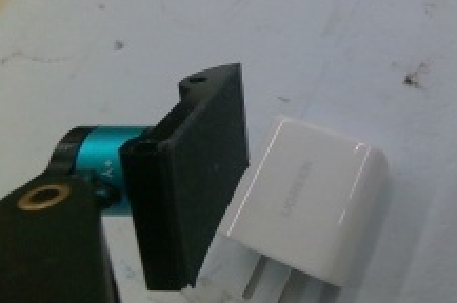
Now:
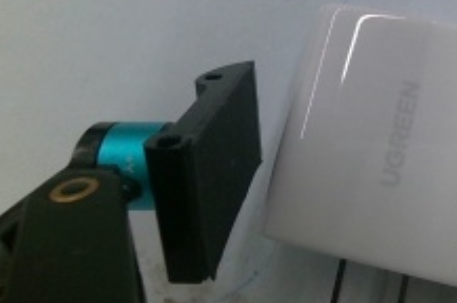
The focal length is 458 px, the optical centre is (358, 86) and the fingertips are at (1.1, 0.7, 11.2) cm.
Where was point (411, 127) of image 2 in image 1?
[303, 185]
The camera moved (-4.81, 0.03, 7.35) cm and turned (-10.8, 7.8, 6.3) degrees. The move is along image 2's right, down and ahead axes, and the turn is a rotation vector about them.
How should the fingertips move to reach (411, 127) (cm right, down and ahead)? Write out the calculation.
In image 1: (303, 185)
Lens distortion: small
Without the rotation = (303, 185) rotated by (10.8, -7.8, -6.3) degrees = (247, 107)
Shift in x = 247 - 411 = -164 px
Pixels from centre = 247 - 358 = -111 px
Depth = (focal length * move right - pixels from centre * move ahead) / shift = (458 * (-4.81) - (-111) * 7.35) / (-164) = (-2202.98 - (-815.85)) / (-164) = -1387.13 / (-164) = 8.5 cm
Right of the camera = (x - centre x) * depth / focal length = (411 - 358) * 8.5 / 458 = 1.0 cm
Down from the camera = (y - centre y) * depth / focal length = (127 - 86) * 8.5 / 458 = 0.8 cm
From the fingertips = (right, down, depth) - fingertips = (1.0, 0.8, 8.5) - (1.1, 0.7, 11.2) = (-0.1, 0.1, -2.7) cm
Would the fingertips close on that exact spot? maybe
